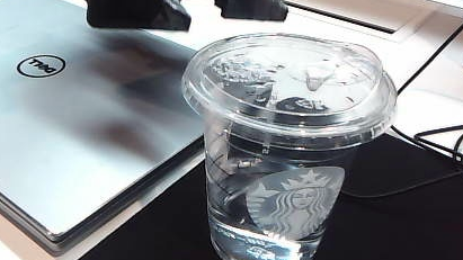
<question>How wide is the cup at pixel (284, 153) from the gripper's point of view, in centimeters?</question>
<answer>8.1 centimeters.</answer>
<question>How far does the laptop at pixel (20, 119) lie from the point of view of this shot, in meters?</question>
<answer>0.365 meters.</answer>
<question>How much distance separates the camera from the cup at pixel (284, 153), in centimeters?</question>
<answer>21.6 centimeters.</answer>
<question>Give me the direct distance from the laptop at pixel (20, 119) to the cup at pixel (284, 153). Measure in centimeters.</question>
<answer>21.3 centimeters.</answer>
